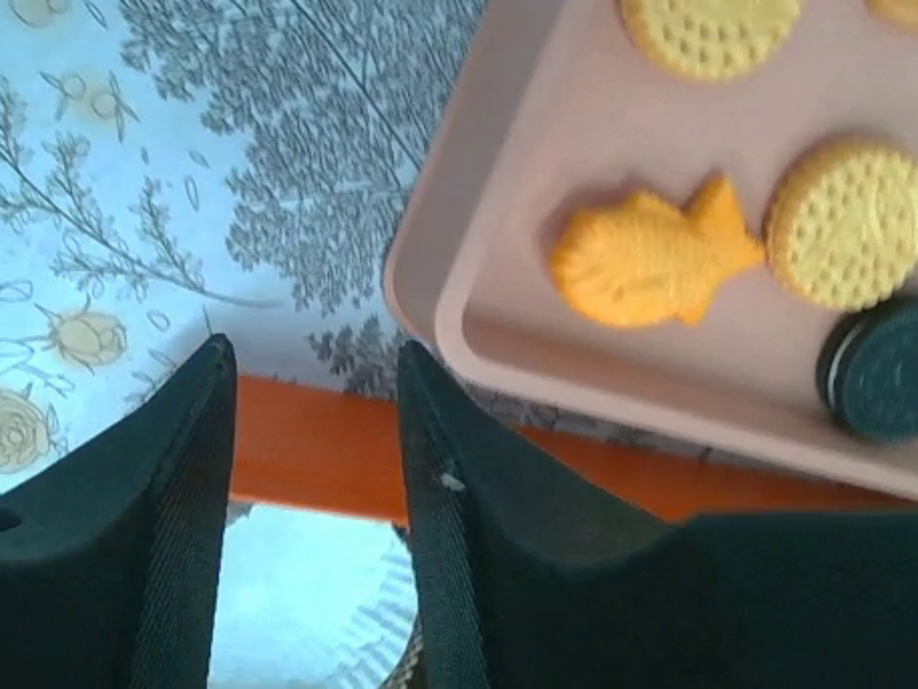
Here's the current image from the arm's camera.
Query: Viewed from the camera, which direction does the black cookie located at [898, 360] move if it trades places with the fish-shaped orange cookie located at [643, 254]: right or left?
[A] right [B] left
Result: [B] left
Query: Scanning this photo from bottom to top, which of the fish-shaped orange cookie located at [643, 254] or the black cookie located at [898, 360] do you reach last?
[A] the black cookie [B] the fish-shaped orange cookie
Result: [B] the fish-shaped orange cookie
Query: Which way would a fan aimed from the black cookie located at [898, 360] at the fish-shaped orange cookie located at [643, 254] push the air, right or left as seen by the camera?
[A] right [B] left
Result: [B] left
